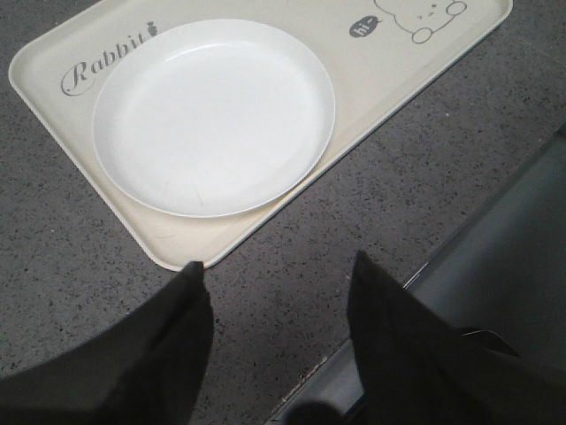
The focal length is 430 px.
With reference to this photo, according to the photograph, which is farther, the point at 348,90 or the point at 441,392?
the point at 348,90

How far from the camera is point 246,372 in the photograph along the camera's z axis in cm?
26.3

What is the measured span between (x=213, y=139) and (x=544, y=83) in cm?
26.8

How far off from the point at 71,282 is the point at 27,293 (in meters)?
0.03

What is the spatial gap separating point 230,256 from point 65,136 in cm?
16.8

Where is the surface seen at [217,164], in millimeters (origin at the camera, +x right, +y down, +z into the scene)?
(-50, -22, 327)

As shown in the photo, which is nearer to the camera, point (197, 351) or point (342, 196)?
point (197, 351)

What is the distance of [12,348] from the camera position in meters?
0.28

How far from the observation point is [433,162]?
1.061 ft

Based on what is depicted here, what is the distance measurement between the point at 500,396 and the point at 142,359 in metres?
0.06

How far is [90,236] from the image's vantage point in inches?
12.14

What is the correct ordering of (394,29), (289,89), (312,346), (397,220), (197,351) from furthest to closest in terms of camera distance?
1. (394,29)
2. (289,89)
3. (397,220)
4. (312,346)
5. (197,351)

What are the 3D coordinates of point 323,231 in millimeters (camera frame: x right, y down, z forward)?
(28, 27, 302)

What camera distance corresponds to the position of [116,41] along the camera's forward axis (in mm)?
391

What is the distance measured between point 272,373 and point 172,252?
0.10 m

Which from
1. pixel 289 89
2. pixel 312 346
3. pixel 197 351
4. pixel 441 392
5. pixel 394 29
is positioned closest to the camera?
pixel 441 392

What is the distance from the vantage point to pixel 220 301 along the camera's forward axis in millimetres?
283

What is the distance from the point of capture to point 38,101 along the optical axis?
36.3 cm

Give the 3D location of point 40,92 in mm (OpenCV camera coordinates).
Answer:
(-205, -84, 369)

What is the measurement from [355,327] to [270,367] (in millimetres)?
167

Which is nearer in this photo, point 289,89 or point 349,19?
point 289,89

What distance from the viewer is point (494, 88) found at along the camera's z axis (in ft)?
1.15

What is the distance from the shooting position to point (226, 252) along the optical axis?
0.957 feet
